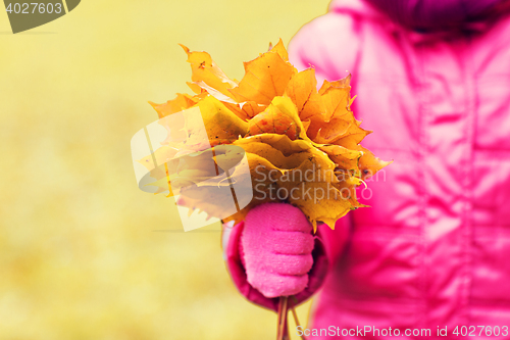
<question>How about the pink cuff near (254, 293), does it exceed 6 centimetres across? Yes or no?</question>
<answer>Yes</answer>
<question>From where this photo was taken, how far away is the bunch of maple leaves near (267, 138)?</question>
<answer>42.3 centimetres</answer>
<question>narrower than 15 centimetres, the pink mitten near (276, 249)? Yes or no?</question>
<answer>Yes</answer>
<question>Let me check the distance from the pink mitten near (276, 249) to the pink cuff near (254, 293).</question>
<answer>8.2 centimetres</answer>
